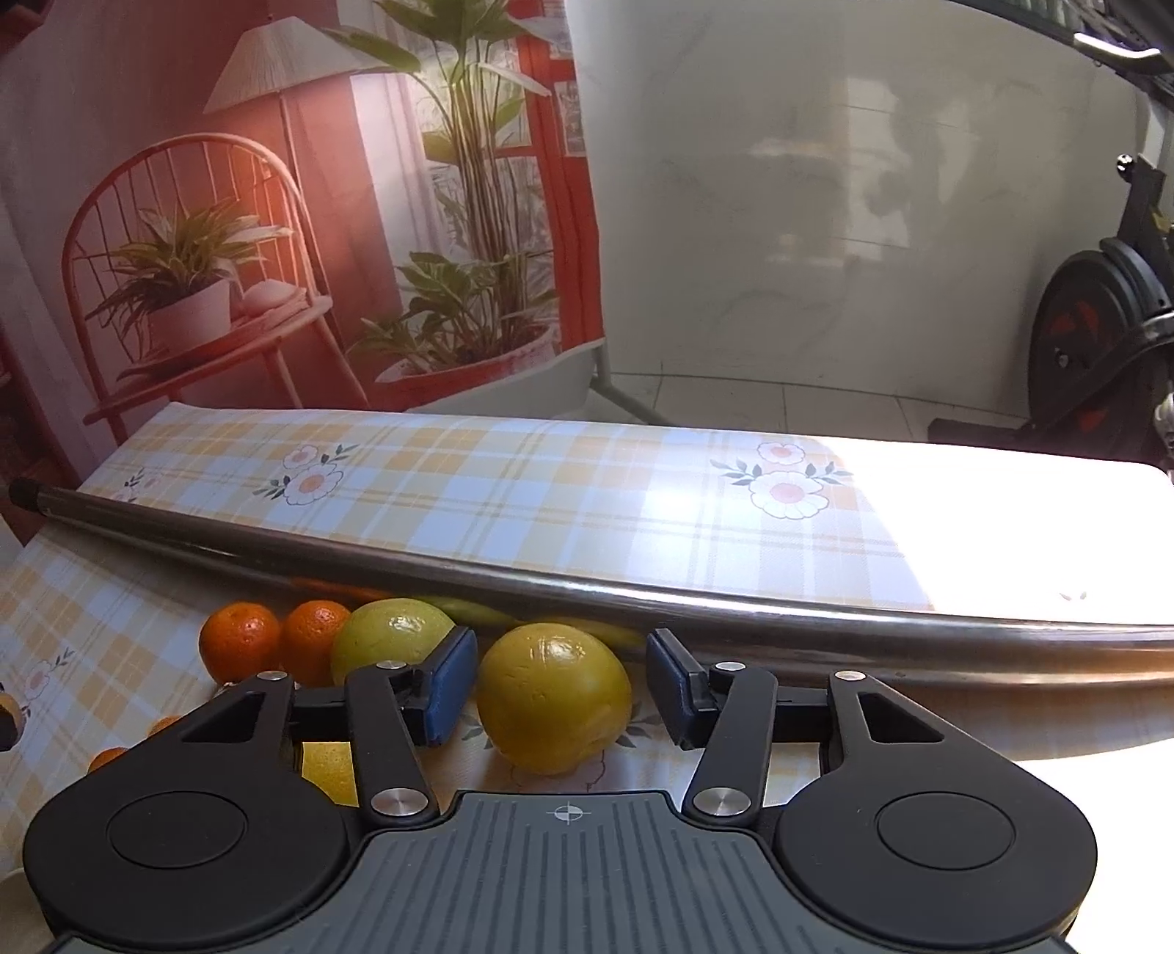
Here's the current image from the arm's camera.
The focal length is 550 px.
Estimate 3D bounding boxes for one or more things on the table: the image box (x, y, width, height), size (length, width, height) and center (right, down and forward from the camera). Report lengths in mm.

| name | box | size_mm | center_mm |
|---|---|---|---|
| yellow round fruit | [476, 623, 156, 152] | [41, 35, 42] | [-9, 70, 152] |

